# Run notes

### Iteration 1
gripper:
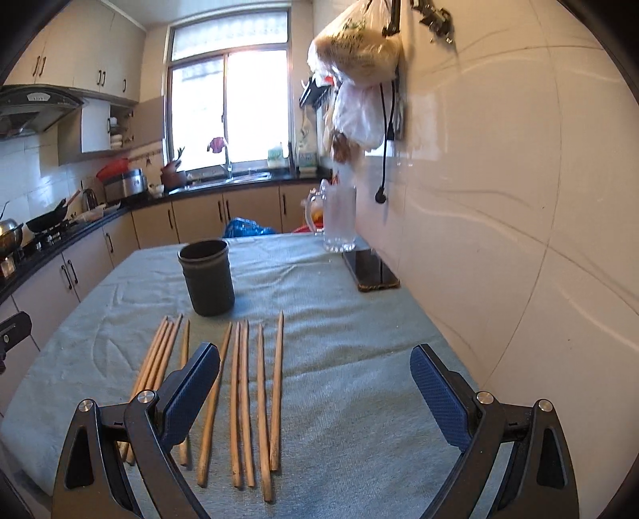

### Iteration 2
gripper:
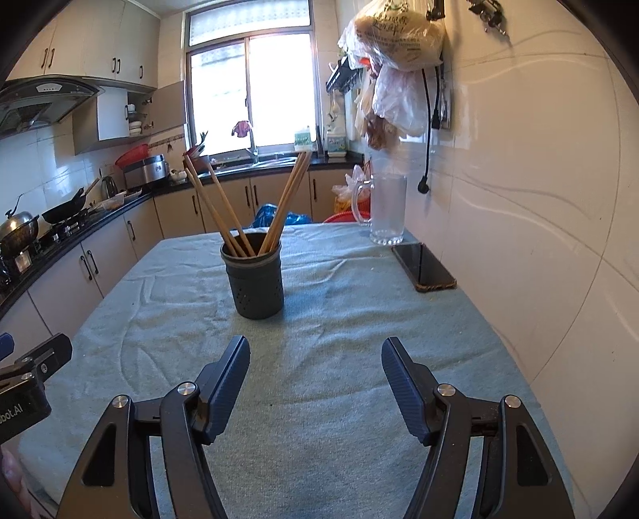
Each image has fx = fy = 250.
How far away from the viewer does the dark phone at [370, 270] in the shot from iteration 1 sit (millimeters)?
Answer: 475 mm
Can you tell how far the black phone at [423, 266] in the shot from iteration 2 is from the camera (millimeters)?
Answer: 425 mm
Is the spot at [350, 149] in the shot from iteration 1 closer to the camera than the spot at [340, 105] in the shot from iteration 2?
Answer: yes
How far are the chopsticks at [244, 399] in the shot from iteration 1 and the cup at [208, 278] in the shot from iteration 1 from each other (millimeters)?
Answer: 183 mm
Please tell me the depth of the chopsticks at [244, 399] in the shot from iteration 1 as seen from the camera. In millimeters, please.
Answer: 227 mm
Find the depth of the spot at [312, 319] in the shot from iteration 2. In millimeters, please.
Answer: 336 mm
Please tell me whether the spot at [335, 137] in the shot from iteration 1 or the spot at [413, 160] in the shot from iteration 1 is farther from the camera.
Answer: the spot at [335, 137] in the shot from iteration 1
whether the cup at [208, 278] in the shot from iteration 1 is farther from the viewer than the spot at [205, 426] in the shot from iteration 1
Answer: yes
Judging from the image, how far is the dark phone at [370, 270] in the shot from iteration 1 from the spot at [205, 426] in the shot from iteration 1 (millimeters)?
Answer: 391 mm
